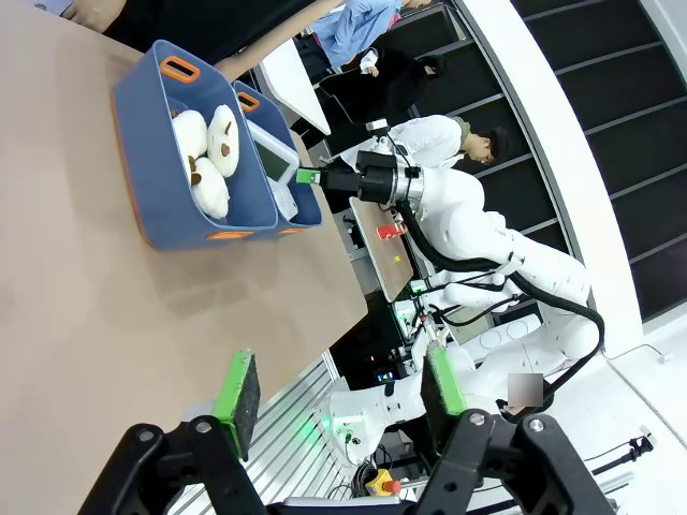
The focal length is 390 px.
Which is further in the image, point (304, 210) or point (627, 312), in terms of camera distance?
point (627, 312)

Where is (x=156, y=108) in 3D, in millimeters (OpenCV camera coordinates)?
(-217, -180, 392)

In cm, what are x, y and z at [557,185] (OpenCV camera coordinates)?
(237.5, -86.7, 380.3)

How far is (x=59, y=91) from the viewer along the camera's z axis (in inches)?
13.35

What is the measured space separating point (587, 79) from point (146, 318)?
503.8 centimetres

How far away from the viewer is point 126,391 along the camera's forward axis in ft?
1.062

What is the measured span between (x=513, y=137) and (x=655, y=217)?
1.983m

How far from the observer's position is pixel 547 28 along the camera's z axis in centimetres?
373.2

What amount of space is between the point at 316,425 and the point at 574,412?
311.7 centimetres

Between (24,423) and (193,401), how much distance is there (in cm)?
21.0

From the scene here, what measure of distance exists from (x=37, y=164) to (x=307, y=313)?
0.568 m

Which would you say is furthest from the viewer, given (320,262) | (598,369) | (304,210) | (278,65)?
(598,369)

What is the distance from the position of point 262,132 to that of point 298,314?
1.137 ft

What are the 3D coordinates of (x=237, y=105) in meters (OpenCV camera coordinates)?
(-0.169, -0.253, 0.574)

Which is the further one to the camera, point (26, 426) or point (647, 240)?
point (647, 240)

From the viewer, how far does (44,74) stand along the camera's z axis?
31.8cm

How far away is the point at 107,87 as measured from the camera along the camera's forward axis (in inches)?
16.69

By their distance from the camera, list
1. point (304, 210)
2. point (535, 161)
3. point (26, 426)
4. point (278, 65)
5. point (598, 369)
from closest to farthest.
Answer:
point (26, 426) < point (304, 210) < point (278, 65) < point (598, 369) < point (535, 161)

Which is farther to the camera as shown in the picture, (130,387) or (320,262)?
(320,262)

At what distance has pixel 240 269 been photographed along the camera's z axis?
0.601m

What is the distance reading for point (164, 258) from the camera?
44.9 centimetres

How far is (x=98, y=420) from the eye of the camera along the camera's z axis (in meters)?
0.281

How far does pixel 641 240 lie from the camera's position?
3.527 meters
